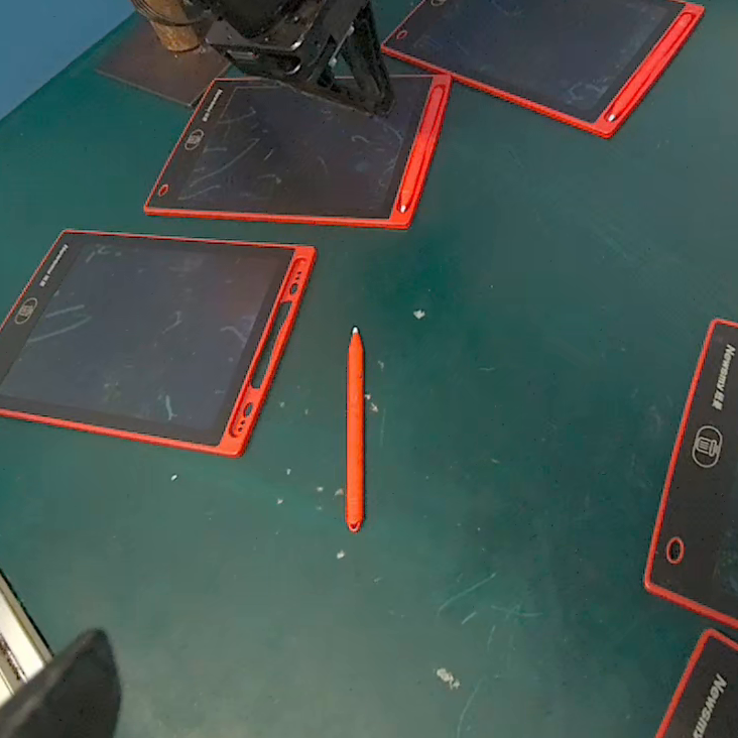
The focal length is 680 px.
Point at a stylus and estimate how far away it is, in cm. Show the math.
Location: (352, 490)
Opposite edges: (354, 328), (354, 531)
Span in the image = 531 - 328 = 203 px
Physical span ≈ 11.9 cm
Depth = focal length * physical span / span in the image = 680 * 11.9 / 203 = 39.9 cm
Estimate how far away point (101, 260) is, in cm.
51.6
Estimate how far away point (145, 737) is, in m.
0.33
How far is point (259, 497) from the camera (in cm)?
38.7
